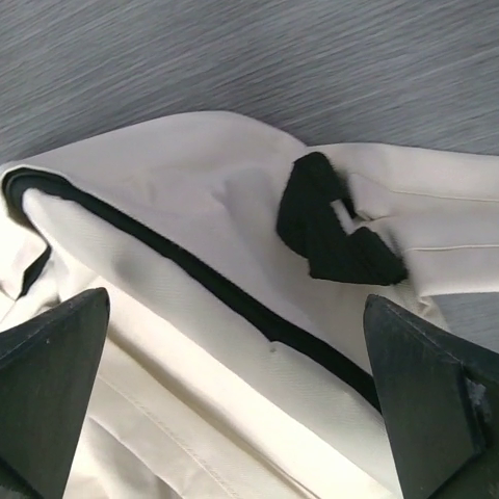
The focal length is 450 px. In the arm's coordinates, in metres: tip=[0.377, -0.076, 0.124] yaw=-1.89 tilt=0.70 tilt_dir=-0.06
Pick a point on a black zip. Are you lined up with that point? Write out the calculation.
Black zip: at (23, 179)
Going straight down, the gripper lands at: (235, 297)
Error right in the picture ≈ -0.083 m
Error up in the picture ≈ 0.039 m
Picture right, in the arm's axes = (cos(yaw), sin(yaw)) = (cos(-1.89), sin(-1.89)) = (-0.314, -0.949)
Picture up, in the arm's axes = (-sin(yaw), cos(yaw)) = (0.949, -0.314)
Move = error right × picture right + error up × picture up = -0.083 × (-0.314, -0.949) + 0.039 × (0.949, -0.314) = (0.063, 0.067) m
New position = tip + move = (0.377, -0.076) + (0.063, 0.067) = (0.440, -0.009) m
Distance to move = √(0.063² + 0.067²) = 0.092 m
Lined up (within 0.02 m)? 0.092 ≥ 0.02, so no
